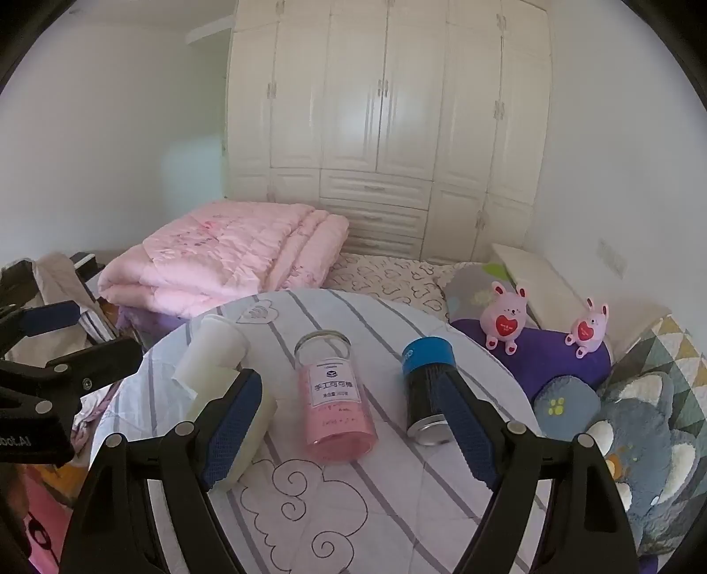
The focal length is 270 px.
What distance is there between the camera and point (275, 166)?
178.3 centimetres

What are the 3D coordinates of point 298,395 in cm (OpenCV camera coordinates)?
(-5.8, 10.7, 29.8)

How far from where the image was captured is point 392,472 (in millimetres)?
226

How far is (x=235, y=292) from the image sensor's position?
81.0 centimetres

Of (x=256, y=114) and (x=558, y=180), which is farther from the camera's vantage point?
(x=256, y=114)

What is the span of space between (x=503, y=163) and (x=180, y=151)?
2.846m

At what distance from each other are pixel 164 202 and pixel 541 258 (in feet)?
10.378

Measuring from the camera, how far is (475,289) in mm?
1097

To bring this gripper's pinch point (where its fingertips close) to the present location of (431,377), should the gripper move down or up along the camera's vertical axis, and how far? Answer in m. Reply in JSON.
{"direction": "down", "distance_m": 0.038}

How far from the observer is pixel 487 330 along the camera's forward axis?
23.55 inches

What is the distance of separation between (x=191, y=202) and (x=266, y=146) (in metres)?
1.239

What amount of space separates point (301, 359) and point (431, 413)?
0.473 feet

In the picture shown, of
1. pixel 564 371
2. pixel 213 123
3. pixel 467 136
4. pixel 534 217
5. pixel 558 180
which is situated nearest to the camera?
pixel 564 371

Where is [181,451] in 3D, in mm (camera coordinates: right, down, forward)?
(-49, 43, 60)

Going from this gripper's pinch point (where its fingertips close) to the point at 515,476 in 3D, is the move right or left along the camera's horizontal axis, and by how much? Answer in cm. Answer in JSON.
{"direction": "right", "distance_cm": 4.3}

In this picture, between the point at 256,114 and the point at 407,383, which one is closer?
the point at 407,383

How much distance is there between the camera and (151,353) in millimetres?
319

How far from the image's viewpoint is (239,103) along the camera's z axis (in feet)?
4.995

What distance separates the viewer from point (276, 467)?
8.74 inches

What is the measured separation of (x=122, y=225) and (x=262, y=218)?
1.666 m

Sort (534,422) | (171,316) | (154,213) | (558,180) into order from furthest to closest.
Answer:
1. (154,213)
2. (558,180)
3. (171,316)
4. (534,422)

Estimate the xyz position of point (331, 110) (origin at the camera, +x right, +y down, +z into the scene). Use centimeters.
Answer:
(-11.6, -130.7, 150.9)

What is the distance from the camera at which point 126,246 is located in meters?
1.827

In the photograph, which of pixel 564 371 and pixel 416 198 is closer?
pixel 564 371

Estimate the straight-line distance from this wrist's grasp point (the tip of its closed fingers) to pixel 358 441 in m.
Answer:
0.115

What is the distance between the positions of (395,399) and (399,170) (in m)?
1.724

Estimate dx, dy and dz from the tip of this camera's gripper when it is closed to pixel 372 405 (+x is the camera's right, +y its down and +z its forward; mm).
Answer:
(26, 80, 165)
